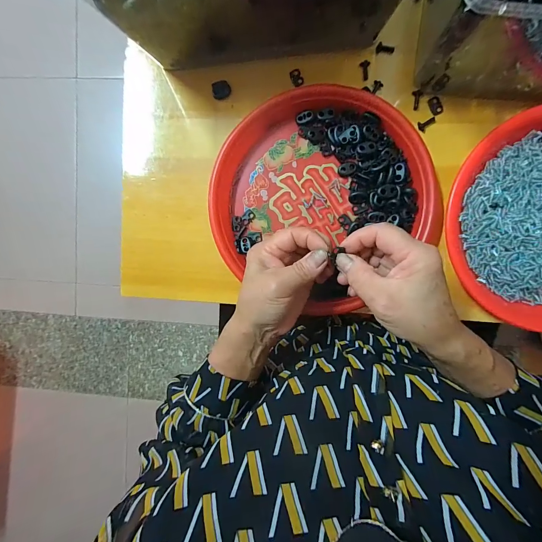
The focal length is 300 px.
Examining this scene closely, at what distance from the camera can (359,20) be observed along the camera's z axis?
0.315 metres

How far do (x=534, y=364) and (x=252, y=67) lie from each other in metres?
0.977

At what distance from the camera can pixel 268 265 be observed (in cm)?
27.4

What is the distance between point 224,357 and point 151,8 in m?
0.316

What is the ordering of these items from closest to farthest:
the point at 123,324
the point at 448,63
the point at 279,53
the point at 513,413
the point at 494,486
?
the point at 494,486 → the point at 513,413 → the point at 448,63 → the point at 279,53 → the point at 123,324

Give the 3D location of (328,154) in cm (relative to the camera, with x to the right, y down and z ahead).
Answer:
(6.4, -13.1, 33.6)

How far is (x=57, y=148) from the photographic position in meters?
1.101

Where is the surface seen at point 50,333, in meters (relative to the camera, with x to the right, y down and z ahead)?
(-0.705, 0.201, 0.958)

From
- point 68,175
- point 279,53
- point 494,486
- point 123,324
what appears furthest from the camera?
point 68,175

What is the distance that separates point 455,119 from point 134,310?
91.5cm

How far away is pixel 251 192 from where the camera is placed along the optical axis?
35.0 cm

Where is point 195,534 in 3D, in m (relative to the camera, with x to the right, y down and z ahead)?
(-0.044, 0.153, 0.174)

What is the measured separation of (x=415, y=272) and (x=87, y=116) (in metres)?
1.093

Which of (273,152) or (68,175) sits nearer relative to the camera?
(273,152)

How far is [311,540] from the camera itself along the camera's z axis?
0.164 meters

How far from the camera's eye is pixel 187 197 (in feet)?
1.179

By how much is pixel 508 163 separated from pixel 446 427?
273 mm

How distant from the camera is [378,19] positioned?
0.311 metres

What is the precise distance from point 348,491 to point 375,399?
0.062 meters

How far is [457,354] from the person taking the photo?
0.767 ft

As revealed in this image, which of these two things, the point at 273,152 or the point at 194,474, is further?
the point at 273,152

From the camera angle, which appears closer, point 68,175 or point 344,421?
point 344,421

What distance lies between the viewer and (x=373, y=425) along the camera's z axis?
0.216 m
